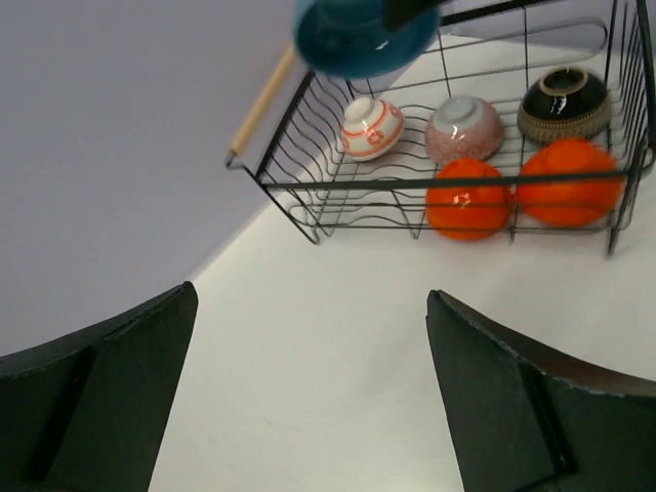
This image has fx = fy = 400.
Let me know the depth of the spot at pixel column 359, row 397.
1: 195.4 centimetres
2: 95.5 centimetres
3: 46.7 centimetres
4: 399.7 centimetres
3
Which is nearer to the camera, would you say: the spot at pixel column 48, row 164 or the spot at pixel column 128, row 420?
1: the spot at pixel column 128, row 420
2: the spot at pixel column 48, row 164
1
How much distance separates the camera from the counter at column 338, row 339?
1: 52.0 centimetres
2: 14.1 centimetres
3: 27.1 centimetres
1
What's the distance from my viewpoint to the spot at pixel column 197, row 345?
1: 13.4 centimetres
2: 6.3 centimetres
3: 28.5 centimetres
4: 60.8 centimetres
4
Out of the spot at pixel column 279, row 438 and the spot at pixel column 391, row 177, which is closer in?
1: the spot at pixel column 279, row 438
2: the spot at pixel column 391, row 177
1
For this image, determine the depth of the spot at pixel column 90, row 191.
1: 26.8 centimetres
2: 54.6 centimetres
2
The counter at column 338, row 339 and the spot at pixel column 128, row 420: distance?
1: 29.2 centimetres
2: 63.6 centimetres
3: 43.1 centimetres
3
